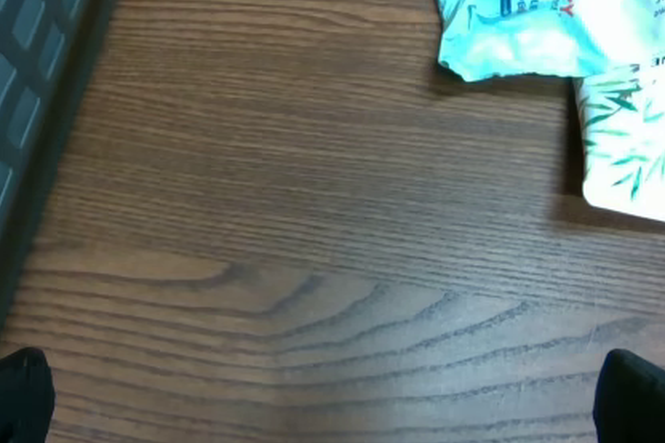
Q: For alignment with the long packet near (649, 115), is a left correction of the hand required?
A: No.
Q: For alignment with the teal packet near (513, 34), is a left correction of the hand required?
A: No.
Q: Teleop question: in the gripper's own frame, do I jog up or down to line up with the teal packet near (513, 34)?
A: Up.
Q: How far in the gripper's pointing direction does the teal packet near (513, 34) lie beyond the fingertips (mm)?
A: About 183 millimeters.
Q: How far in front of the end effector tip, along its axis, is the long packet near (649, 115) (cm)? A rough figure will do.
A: About 15 centimeters.
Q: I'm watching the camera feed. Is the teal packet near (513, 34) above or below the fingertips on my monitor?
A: Above.
